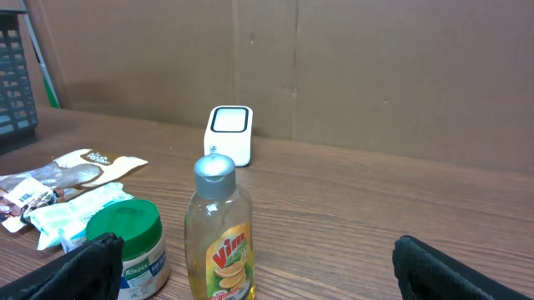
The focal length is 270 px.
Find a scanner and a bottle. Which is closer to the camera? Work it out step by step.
Scanner: at (229, 132), depth: about 52.4 cm
Bottle: at (220, 229), depth: about 20.8 cm
Compare the depths: 20.8 < 52.4
Closer to the camera: bottle
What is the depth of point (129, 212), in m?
0.271
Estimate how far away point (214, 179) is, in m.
0.196
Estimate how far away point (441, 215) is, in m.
0.400
